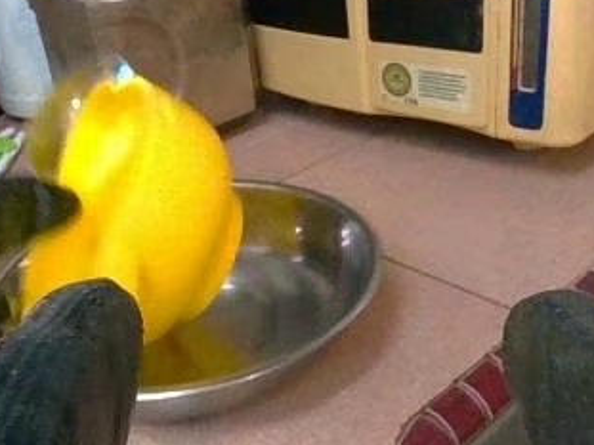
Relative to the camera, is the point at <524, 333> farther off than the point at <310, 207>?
no
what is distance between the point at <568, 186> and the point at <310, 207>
around 14.1 centimetres
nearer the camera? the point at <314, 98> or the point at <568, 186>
the point at <568, 186>
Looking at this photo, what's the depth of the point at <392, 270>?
around 35.5 centimetres
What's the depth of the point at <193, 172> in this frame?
around 30.3 centimetres
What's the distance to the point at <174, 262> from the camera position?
around 29.7 centimetres
